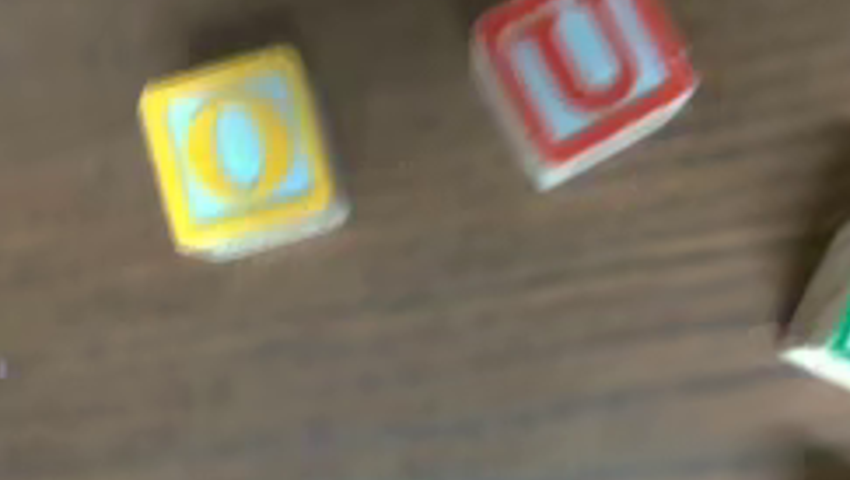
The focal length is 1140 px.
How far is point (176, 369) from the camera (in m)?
0.236
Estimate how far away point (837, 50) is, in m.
0.225
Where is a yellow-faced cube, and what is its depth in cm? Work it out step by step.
Location: (229, 113)
Edge pixels: (214, 63), (267, 245)
Apparent size = sqrt((267 - 214)^2 + (245 - 63)^2) = 190 px
Real size ≈ 3.3 cm
Depth = focal length * real size / apparent size = 1140 * 3.3 / 190 = 19.8 cm
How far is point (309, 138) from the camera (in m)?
0.201
